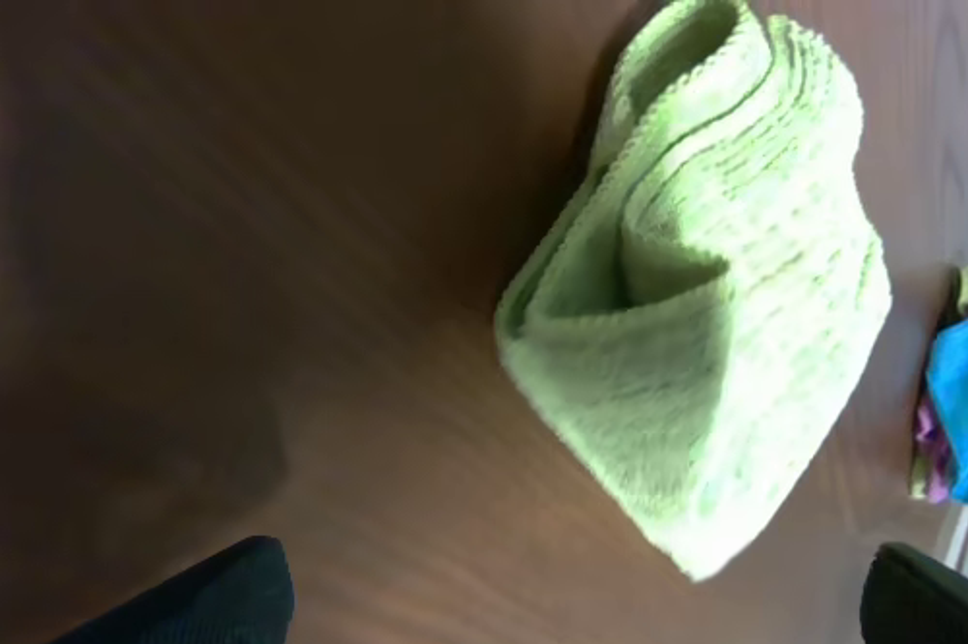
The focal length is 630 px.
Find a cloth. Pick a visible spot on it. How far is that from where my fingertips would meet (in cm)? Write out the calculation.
Where the fingertips would meet: at (563, 572), depth ≈ 9.5 cm
Cloth: at (709, 308), depth ≈ 11.9 cm
Forward = object depth - fingertip depth = 11.9 - 9.5 = 2.4 cm
Right of the fingertips ≈ 2.7 cm
Down from the fingertips ≈ -4.2 cm
Total distance = √(forward² + right² + down²) = √(2.4² + 2.7² + (-4.2)²) = 5.5 cm
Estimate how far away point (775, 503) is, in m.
0.21
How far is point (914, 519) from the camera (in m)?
0.70
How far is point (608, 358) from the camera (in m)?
0.13
